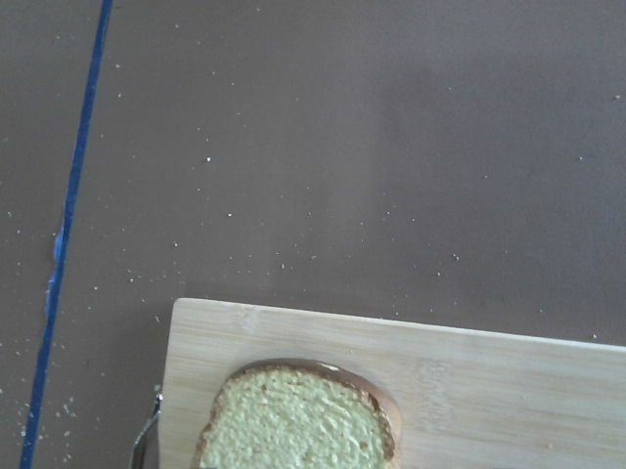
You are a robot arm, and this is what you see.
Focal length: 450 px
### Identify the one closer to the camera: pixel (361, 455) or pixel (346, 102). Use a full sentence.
Between pixel (361, 455) and pixel (346, 102), the one more in the foreground is pixel (361, 455).

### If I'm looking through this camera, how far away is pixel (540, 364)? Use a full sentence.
From the viewpoint of this photo, pixel (540, 364) is 23.4 cm away.

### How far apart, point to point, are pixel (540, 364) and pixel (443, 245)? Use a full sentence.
Going straight from pixel (540, 364) to pixel (443, 245) covers 8.1 cm.

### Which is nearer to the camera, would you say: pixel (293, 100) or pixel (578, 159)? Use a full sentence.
Between pixel (293, 100) and pixel (578, 159), the one closer to the camera is pixel (578, 159).

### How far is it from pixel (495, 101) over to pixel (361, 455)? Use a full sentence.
The direct distance between pixel (495, 101) and pixel (361, 455) works out to 21.4 cm.

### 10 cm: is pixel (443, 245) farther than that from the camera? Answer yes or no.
yes

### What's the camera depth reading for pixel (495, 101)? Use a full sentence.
The distance from the camera to pixel (495, 101) comes out to 26.9 cm.

